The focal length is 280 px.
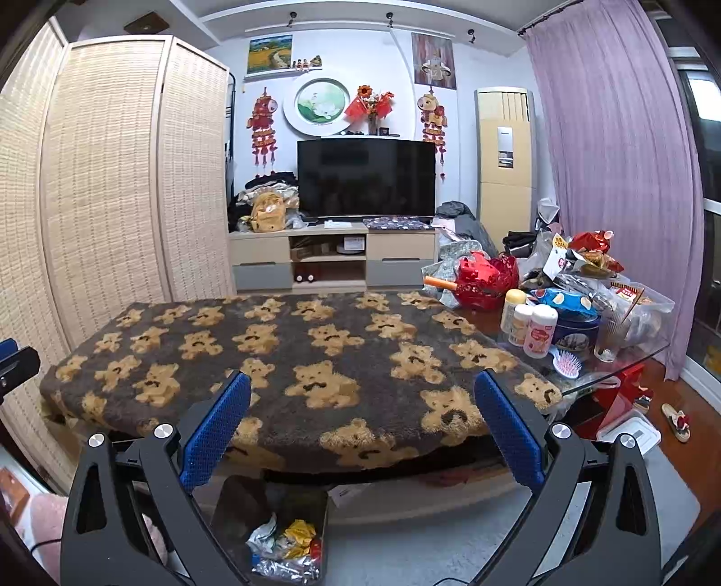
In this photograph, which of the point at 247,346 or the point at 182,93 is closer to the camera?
the point at 247,346

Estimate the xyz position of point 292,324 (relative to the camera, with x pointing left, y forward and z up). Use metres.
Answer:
(0.161, 0.649, -0.067)

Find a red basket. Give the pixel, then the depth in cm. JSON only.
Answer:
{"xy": [486, 280], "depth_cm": 68.6}

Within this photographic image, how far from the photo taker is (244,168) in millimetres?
2045

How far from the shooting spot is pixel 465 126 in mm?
1994

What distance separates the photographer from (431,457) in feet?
1.49

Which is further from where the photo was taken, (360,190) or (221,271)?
(360,190)

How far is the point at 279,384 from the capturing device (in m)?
0.44

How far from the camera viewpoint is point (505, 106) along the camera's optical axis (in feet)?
4.99

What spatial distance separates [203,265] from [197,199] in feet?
1.00

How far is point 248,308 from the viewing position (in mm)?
740

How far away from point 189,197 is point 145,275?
38.3cm

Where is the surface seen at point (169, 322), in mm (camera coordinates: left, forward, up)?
(526, 636, -73)

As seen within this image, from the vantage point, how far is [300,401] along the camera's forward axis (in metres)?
0.40

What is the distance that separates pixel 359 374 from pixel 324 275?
1.55m

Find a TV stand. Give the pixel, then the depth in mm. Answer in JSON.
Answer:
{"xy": [333, 257], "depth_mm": 1867}

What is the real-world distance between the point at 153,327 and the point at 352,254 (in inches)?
55.84

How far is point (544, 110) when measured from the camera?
1493mm

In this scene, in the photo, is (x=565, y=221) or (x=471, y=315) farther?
(x=565, y=221)

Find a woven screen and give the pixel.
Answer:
[113,180]
